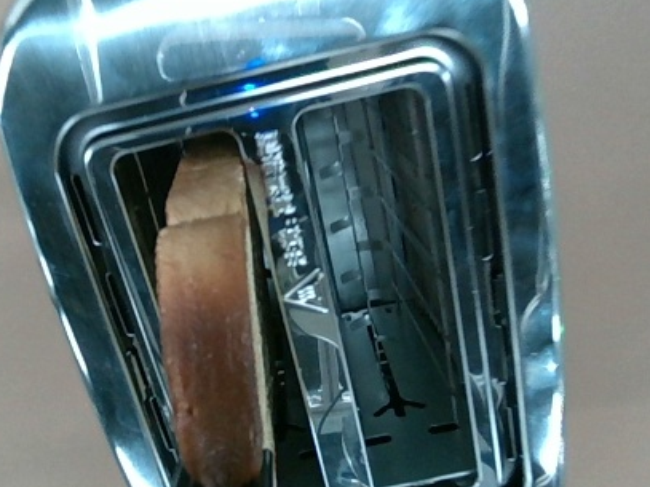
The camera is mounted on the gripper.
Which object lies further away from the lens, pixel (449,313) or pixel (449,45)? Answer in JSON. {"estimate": "pixel (449,313)"}
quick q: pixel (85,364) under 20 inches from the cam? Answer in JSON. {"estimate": true}
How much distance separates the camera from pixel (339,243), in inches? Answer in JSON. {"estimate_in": 9.5}
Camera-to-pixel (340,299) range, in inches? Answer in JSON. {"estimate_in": 9.5}
